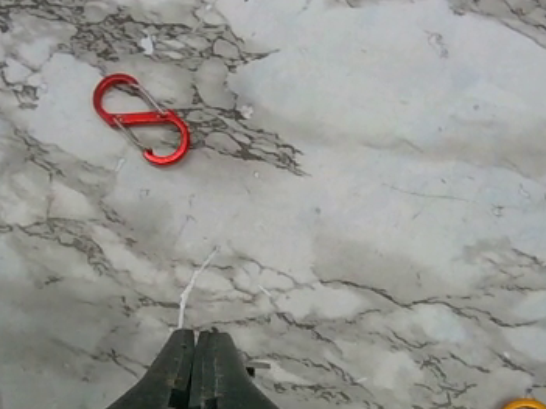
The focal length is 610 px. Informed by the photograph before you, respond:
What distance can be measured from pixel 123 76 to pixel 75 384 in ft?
0.434

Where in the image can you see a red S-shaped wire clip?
(142, 118)

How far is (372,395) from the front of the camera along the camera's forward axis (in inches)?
9.29

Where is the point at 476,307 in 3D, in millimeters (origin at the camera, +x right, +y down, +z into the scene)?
(81, 41, 246)

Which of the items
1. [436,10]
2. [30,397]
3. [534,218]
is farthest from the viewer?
[436,10]

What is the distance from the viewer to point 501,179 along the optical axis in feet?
0.857

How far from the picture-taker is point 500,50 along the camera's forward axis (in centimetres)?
27.8

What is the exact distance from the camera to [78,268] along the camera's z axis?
0.250 metres

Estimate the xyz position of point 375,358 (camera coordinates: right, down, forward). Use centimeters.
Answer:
(4.0, 6.1, 24.0)

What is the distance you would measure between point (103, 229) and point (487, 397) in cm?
16.9

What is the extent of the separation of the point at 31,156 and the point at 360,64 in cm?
14.9

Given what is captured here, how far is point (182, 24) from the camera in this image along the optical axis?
11.12 inches

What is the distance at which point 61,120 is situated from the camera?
10.61 inches

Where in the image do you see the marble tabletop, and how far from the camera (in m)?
[427, 78], 0.274 m

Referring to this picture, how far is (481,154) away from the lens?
0.264m

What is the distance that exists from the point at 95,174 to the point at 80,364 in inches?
3.19

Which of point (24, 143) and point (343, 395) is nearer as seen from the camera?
point (343, 395)

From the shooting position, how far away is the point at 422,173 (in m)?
0.262

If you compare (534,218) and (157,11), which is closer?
(534,218)
